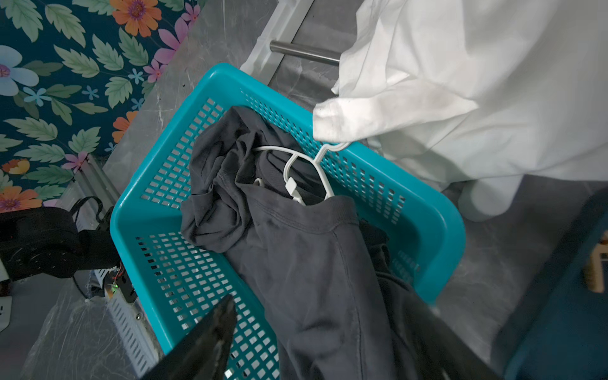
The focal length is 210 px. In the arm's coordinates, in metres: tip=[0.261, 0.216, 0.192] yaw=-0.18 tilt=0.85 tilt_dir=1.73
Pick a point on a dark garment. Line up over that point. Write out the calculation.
Dark garment: pixel (296, 256)
Going straight down, the gripper lands at: (343, 291)
Offset right in the image: about -0.046 m
Offset up in the image: about 0.022 m
Image right, in the arm's axes = (cos(yaw), sin(yaw)) = (cos(-0.18), sin(-0.18)) = (0.984, -0.179)
Image up, in the arm's axes = (-sin(yaw), cos(yaw)) = (0.179, 0.984)
Move = offset right * image right + offset up * image up = -0.046 * (0.984, -0.179) + 0.022 * (0.179, 0.984) = (-0.041, 0.030) m
New position = tip + move = (0.261, 0.216) + (-0.041, 0.030) = (0.220, 0.246) m
Length of the move = sqrt((-0.041)^2 + 0.030^2) = 0.051 m
Lined up already (within 0.02 m)? 0.051 >= 0.02, so no
